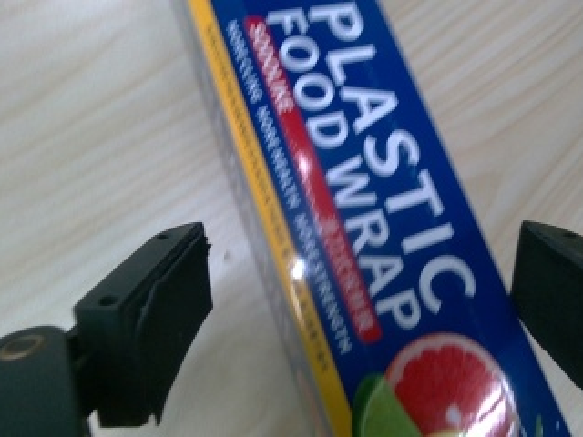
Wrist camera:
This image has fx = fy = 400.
For the spot at column 525, row 385 versus the spot at column 268, row 292, closer to the camera is the spot at column 525, row 385.
Seen from the camera, of the box at column 365, row 201 and the spot at column 512, row 71 the further one is the spot at column 512, row 71.
Between the spot at column 268, row 315 and the spot at column 53, row 343, the one lying at greater depth is the spot at column 268, row 315.
The distance from the camera to the spot at column 243, row 315 is 13.5 cm.
The distance from the spot at column 525, row 385 to the box at column 365, row 201 is 5.6 cm.
Measured point to point, the spot at column 268, row 292 and the spot at column 268, row 315 are 0.8 cm apart.
